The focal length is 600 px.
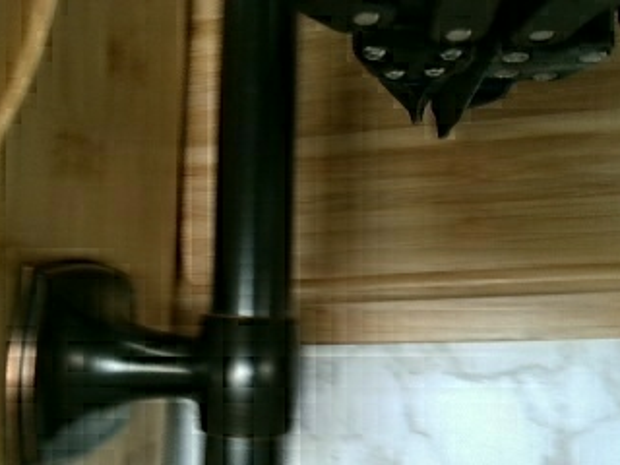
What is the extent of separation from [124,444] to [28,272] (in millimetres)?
74

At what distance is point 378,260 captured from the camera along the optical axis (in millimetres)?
220

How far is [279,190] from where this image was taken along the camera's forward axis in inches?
6.16

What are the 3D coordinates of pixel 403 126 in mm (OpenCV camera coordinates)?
(35, -39, 221)

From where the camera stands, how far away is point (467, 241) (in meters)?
0.213

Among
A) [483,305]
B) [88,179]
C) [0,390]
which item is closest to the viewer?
[0,390]

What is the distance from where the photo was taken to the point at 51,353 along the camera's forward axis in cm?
14.4

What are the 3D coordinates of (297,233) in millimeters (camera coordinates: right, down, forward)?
(-5, 0, 226)

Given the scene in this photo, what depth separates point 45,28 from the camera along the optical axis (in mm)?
156

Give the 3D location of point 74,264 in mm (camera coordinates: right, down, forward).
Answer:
(-64, 9, 165)

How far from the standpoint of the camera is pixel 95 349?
0.150 m

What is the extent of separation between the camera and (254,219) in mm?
154

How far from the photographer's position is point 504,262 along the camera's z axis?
0.210 m

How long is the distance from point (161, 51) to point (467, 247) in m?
0.131

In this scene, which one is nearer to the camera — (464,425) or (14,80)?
(14,80)

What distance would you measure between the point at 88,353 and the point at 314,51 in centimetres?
14.1

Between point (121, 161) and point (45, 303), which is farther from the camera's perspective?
point (121, 161)

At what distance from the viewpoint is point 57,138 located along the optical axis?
159 millimetres

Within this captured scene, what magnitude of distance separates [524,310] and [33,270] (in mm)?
155

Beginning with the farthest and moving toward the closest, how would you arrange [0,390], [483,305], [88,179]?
[483,305], [88,179], [0,390]

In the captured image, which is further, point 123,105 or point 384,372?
point 384,372

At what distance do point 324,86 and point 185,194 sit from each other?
6.8cm

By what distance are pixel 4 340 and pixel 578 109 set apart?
0.191 m
